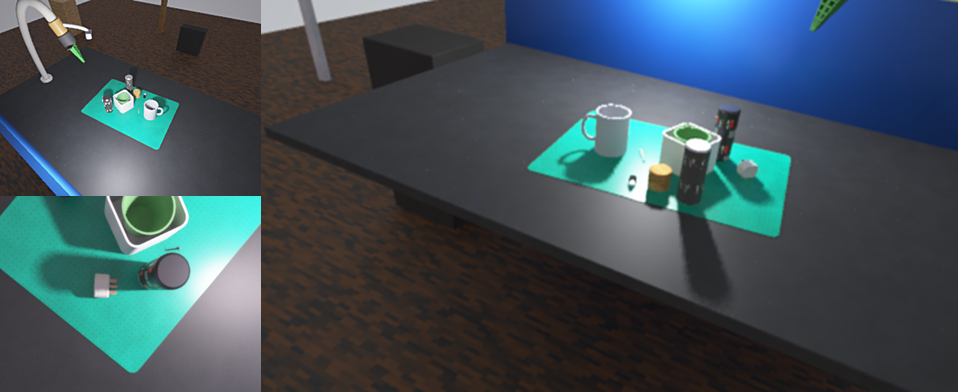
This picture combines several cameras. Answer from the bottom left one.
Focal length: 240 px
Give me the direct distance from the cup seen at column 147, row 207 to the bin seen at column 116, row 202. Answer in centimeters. 5.9cm
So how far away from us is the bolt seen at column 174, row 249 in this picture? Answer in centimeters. 48.2cm
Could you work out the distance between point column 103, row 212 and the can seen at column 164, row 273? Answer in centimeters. 19.9cm
